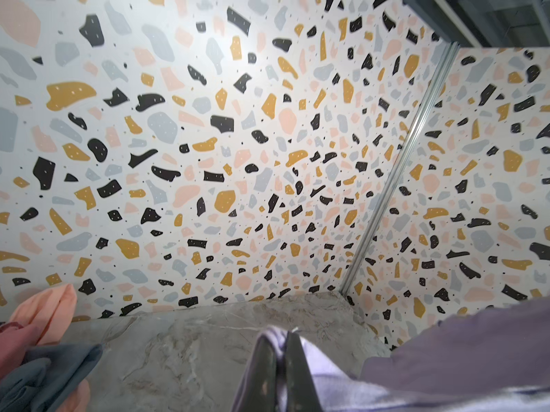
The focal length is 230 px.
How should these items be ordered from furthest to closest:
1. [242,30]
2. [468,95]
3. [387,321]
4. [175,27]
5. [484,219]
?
[387,321], [468,95], [484,219], [242,30], [175,27]

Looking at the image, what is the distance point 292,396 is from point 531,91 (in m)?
0.95

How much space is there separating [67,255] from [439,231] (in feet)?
3.39

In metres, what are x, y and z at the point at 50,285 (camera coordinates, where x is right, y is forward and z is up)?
(-0.499, 0.529, -0.166)

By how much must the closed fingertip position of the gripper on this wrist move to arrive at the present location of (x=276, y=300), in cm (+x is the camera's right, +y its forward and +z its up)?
(0.5, 73.9, -26.9)

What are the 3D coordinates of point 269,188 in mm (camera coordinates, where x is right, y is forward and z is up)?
(-15, 685, 45)

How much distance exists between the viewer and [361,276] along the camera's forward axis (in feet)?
3.21

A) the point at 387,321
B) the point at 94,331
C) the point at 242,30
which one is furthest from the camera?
the point at 387,321

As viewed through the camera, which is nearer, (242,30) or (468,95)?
(242,30)

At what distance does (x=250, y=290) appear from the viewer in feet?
2.63

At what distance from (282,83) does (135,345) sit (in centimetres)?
69.0

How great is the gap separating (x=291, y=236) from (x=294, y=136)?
12.29 inches

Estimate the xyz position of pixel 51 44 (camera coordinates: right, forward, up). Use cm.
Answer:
(-35.7, 40.0, 24.3)

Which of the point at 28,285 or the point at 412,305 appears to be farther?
the point at 412,305

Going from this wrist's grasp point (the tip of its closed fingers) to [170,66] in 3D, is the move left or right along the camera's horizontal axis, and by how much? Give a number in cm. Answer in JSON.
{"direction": "left", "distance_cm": 20.8}

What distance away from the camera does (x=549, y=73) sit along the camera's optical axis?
591mm

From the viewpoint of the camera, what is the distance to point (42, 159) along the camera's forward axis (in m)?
0.45

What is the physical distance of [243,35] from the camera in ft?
1.69

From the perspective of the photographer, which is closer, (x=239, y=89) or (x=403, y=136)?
(x=239, y=89)

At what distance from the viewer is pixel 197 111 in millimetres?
529

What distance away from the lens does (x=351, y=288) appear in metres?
1.01

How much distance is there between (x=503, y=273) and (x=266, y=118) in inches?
29.97

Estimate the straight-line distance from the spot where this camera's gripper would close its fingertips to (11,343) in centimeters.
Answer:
43.8

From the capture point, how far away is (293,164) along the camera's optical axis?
2.264 ft

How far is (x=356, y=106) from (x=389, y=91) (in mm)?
132

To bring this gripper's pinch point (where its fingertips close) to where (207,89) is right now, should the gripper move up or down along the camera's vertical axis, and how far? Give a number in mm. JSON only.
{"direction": "up", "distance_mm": 291}

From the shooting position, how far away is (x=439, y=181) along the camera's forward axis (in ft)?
2.52
